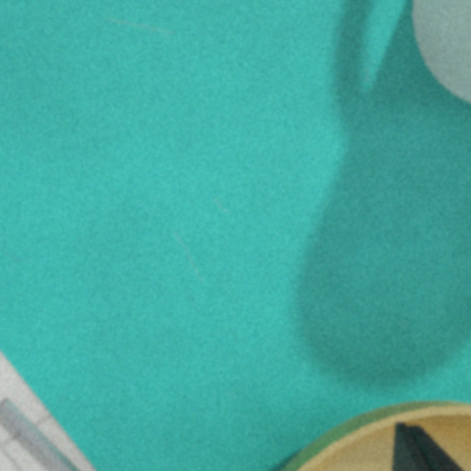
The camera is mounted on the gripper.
<question>Gripper needs to go left or right to reach the hex key?</question>
<answer>Hmm, left.</answer>
<question>how far forward must the claw go to be level with the hex key
Round it.</question>
<answer>0.11 m along the approach axis.</answer>
<question>Estimate the vertical offset, in the gripper frame, from the end-effector axis to the hex key. Round it.</question>
<answer>Moving 0.08 m down aligns it.</answer>
